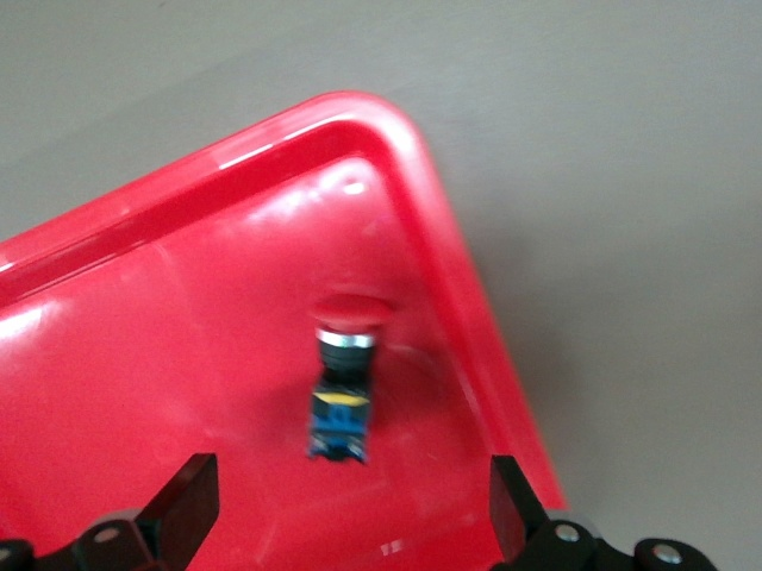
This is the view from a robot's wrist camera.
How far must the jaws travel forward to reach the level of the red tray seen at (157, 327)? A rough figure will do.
~9 centimeters

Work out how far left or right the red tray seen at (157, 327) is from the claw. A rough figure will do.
left by 11 centimeters

